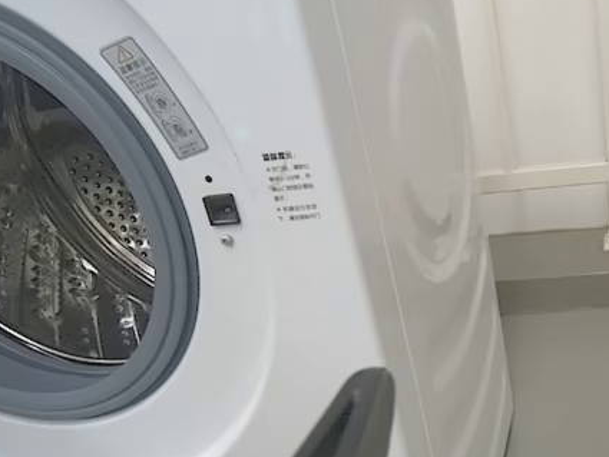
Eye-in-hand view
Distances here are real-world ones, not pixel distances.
So how far is the spot at (x=315, y=221) from the spot at (x=313, y=307)? -> approx 61 mm
Verify: the spot at (x=507, y=10) has smaller depth from the camera than the spot at (x=313, y=307). -> Nope.
The spot at (x=225, y=19) or the spot at (x=595, y=315): which one is farther away from the camera? -> The spot at (x=595, y=315) is farther.
